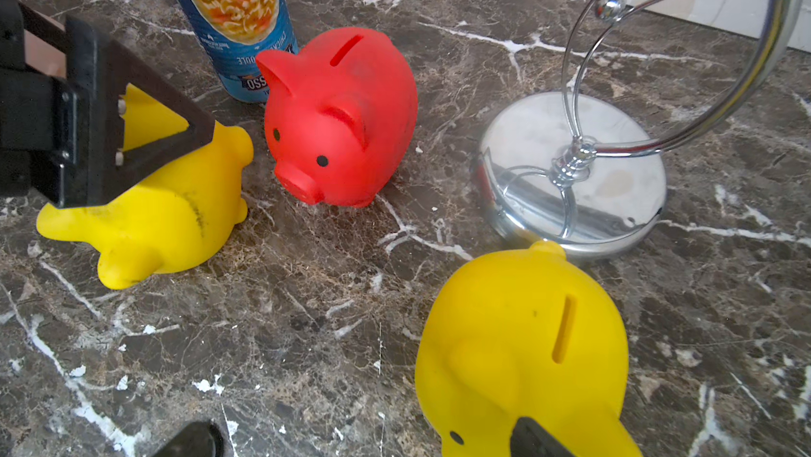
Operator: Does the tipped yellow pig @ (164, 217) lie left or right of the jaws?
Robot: From what I can see, left.
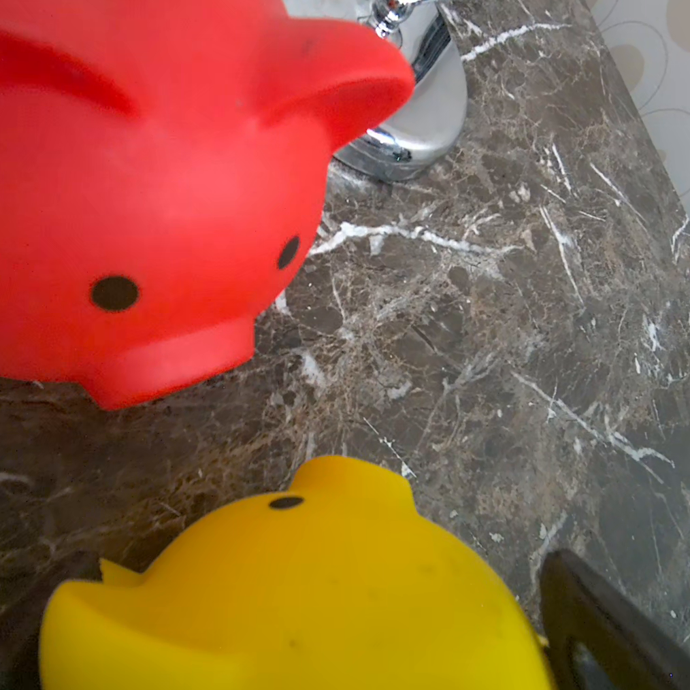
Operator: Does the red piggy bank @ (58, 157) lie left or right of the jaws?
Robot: From what I can see, left.
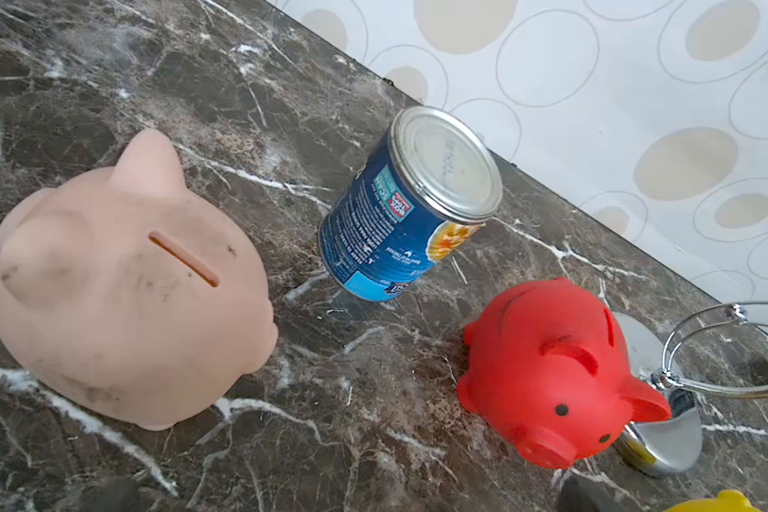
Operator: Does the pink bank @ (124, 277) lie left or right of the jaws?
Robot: From what I can see, left.
